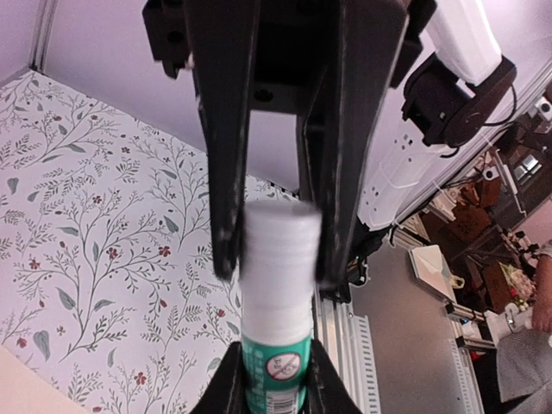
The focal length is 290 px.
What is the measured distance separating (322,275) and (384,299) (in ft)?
1.978

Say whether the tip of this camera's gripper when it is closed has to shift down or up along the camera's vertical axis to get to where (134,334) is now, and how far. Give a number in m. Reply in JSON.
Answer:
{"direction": "down", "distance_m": 0.099}

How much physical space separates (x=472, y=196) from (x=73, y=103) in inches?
167.96

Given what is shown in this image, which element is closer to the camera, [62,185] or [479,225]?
[62,185]

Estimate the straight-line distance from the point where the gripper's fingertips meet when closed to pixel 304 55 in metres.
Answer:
0.104

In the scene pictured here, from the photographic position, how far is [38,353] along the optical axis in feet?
0.688

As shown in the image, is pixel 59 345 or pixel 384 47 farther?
pixel 59 345

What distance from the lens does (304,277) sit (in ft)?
0.218

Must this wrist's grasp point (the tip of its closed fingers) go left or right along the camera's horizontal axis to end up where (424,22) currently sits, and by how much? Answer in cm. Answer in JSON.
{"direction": "right", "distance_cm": 5.5}

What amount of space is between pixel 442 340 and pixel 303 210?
2.541 ft

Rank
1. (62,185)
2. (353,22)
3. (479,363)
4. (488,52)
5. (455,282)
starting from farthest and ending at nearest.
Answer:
(455,282), (479,363), (62,185), (488,52), (353,22)

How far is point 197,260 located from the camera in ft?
1.346

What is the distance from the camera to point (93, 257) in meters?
0.320

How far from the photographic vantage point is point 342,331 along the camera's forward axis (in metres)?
0.466

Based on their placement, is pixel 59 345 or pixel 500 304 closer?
pixel 59 345

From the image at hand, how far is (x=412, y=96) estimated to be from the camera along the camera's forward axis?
317 mm

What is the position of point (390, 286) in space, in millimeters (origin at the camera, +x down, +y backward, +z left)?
(195, -633, -272)

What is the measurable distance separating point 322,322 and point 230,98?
1.519 ft

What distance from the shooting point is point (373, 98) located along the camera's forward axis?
0.209ft

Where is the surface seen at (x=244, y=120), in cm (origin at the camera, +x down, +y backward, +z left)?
(-1.8, -6.1, 0.6)

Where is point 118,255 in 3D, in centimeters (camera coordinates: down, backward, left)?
(6.8, -34.3, 20.2)

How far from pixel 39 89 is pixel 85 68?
0.123 metres

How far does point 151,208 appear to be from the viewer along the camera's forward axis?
42.3 centimetres

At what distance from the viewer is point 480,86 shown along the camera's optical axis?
0.245 meters

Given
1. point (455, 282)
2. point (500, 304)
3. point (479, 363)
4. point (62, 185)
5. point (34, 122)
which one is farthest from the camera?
point (500, 304)

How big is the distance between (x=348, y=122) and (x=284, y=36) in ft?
0.149

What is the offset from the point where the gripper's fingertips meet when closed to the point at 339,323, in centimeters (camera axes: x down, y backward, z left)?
(15.7, -38.2, -11.4)
